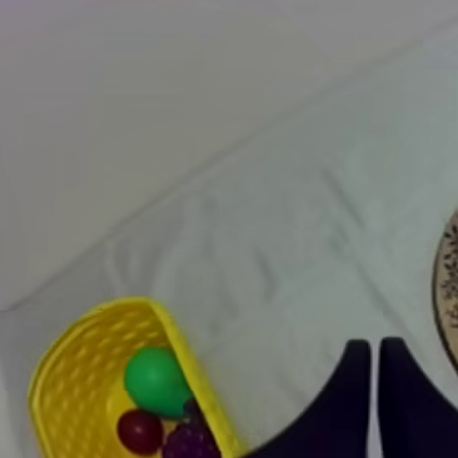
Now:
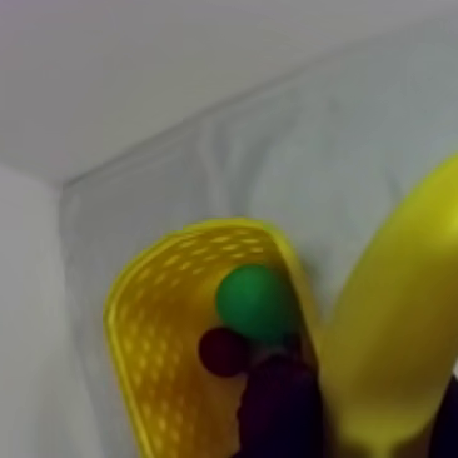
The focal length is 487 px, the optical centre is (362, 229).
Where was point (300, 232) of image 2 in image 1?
[195, 321]
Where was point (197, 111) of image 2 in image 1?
[101, 240]
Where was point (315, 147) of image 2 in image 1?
[198, 247]
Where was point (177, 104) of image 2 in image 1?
[83, 235]
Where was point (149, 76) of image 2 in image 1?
[56, 211]
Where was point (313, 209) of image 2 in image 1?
[203, 299]
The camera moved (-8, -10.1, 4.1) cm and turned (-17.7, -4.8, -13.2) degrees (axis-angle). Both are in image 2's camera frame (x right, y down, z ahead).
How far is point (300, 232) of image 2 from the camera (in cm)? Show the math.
Same point in image 1: (195, 321)
Lens distortion: too large to triangulate
Depth: about 48.2 cm
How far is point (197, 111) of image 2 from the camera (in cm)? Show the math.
Same point in image 1: (101, 240)
Lens distortion: too large to triangulate
Depth: about 52.5 cm
